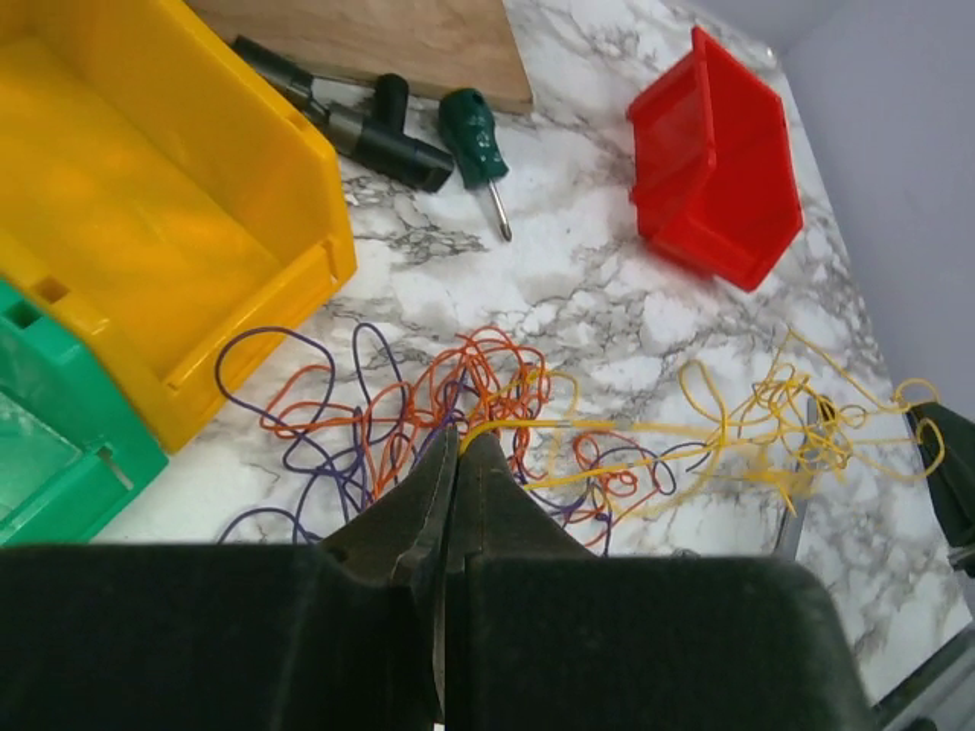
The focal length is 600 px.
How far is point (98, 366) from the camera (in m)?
0.177
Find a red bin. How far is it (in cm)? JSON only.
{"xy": [716, 197], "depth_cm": 54.6}
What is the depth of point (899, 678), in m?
0.517
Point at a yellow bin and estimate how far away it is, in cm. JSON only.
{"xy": [174, 217], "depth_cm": 27.2}
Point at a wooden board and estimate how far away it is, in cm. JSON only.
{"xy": [445, 44], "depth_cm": 39.5}
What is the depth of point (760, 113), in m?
0.526
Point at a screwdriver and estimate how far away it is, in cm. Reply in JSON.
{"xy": [465, 121], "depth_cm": 36.4}
